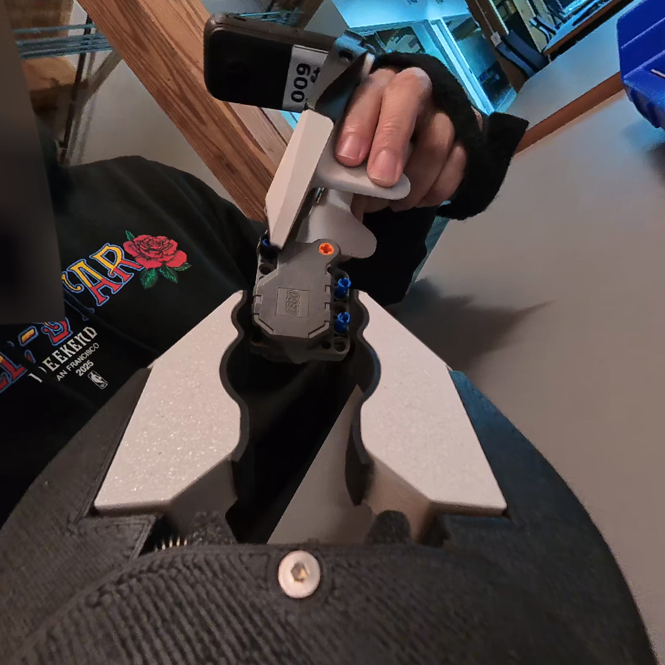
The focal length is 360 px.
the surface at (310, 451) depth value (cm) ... 30.7
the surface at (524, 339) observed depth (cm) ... 23.8
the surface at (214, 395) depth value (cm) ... 8.2
